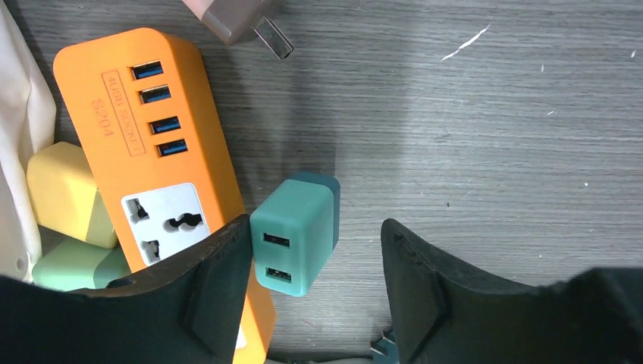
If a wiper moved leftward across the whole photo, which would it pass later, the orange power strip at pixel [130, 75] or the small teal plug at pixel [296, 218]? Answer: the orange power strip
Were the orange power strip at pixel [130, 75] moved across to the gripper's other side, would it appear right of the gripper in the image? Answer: yes
